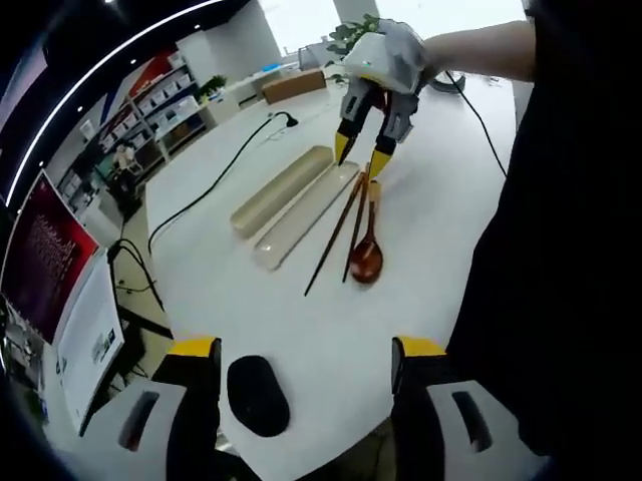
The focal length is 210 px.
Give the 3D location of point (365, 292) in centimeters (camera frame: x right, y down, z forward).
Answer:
(5.9, 5.9, 23.9)

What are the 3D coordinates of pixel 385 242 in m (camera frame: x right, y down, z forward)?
(0.093, 0.000, 0.270)

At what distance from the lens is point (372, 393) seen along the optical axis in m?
0.170

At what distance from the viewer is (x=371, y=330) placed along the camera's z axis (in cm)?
21.1

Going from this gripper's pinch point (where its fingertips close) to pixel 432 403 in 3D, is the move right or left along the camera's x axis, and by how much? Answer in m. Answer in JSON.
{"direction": "right", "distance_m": 0.042}

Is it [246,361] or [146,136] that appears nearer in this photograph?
[246,361]

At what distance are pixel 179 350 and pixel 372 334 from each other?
18.9 cm

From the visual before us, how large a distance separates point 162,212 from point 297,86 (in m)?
0.795

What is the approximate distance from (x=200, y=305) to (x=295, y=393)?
0.199 metres

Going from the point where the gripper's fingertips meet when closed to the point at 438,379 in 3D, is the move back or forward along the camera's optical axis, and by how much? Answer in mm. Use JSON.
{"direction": "back", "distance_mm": 64}

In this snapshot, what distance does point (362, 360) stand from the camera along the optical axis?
19.4 cm

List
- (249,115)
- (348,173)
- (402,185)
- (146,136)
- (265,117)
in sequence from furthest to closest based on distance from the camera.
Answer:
(146,136) → (249,115) → (265,117) → (348,173) → (402,185)

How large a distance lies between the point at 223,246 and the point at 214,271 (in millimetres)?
50

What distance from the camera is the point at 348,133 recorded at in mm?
252

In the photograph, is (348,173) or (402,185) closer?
(402,185)

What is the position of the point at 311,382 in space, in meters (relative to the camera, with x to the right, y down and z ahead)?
(-0.004, 0.151, 0.192)

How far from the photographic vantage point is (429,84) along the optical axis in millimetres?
580

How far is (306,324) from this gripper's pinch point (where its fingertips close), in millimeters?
119

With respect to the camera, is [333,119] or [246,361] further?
[333,119]

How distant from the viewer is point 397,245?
0.861 feet

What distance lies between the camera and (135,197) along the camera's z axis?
277.2 centimetres

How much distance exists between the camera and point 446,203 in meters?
0.277

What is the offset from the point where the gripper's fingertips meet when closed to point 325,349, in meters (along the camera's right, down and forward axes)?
(0.014, 0.068, 0.087)

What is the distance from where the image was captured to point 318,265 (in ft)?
0.904

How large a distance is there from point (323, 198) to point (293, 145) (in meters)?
0.238

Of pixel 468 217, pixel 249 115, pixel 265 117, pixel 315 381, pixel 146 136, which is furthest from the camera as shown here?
pixel 146 136

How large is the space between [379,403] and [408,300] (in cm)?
12.0
